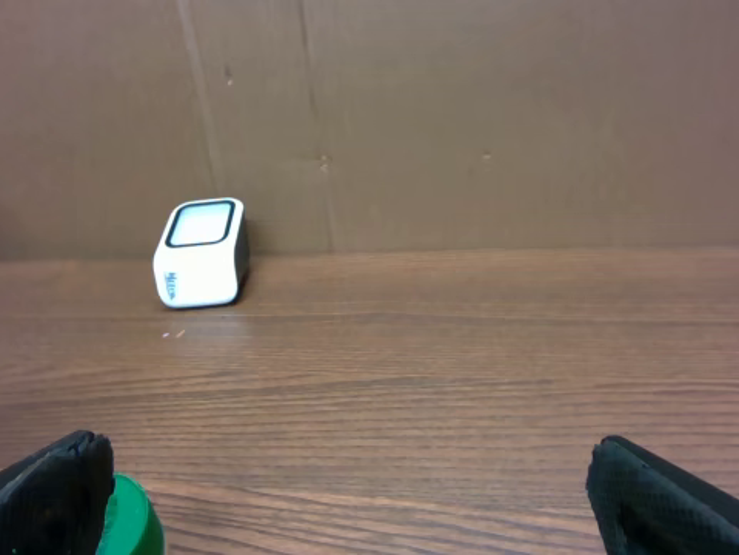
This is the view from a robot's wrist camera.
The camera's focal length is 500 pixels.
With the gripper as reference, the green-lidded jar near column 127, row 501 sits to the left.
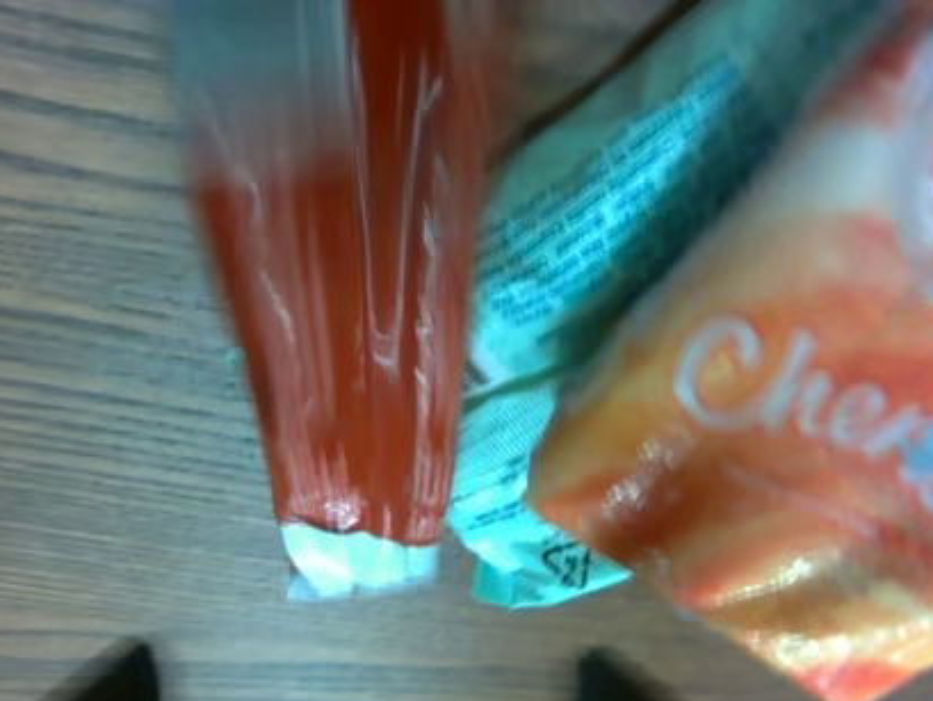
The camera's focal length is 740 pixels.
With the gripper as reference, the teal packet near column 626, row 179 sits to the right.
